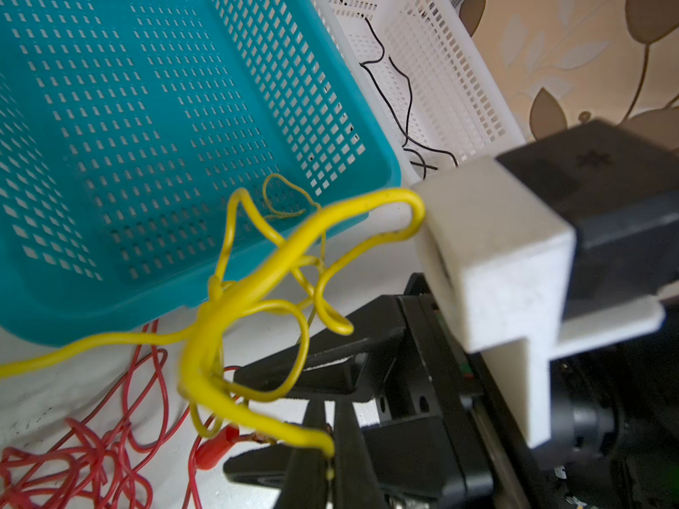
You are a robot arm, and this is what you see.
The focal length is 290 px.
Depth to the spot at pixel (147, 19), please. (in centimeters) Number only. 28.8
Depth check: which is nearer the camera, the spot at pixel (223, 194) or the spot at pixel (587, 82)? spot at pixel (223, 194)
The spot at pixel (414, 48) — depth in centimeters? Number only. 45.7
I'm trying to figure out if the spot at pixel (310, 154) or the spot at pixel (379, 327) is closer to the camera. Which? spot at pixel (379, 327)
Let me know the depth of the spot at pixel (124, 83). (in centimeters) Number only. 25.7
